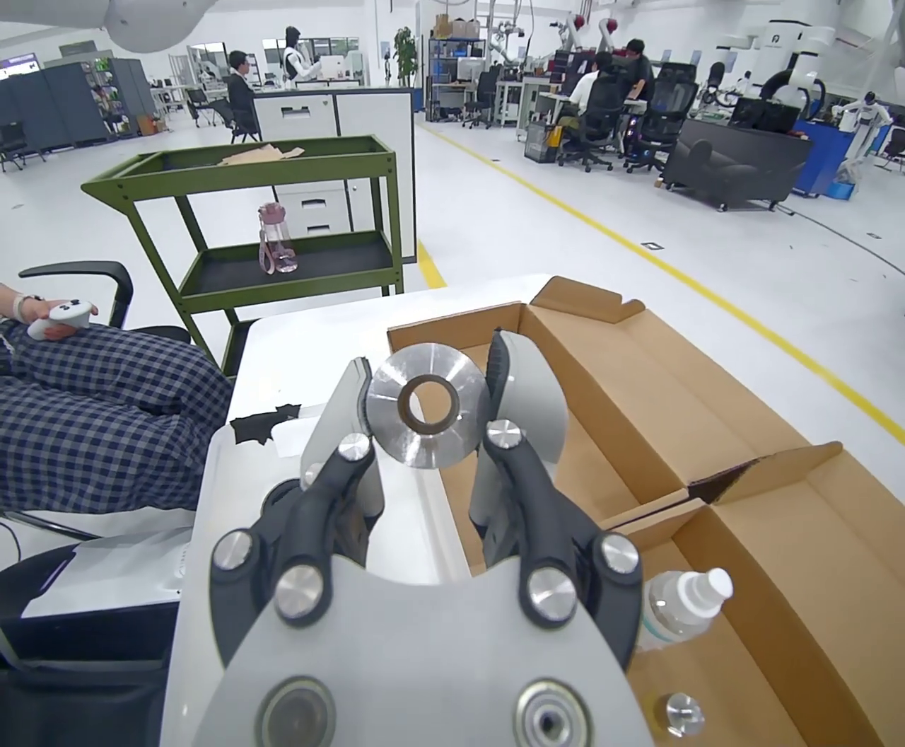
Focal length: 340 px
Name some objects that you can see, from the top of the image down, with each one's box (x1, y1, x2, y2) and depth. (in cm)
- cardboard box: [433, 14, 452, 39], 496.2 cm
- cardboard box: [451, 18, 469, 39], 496.3 cm
- black office chair: [462, 66, 501, 129], 556.7 cm
- black office chair: [557, 74, 624, 173], 384.2 cm
- black office chair: [624, 78, 699, 173], 348.5 cm
- black office chair: [186, 88, 214, 127], 458.0 cm
- white drawer cabinet: [255, 88, 416, 261], 155.7 cm
- green utility cart: [82, 136, 404, 376], 103.8 cm
- pink water bottle: [259, 202, 298, 274], 109.2 cm
- clear plastic bottle: [636, 568, 733, 652], 19.1 cm

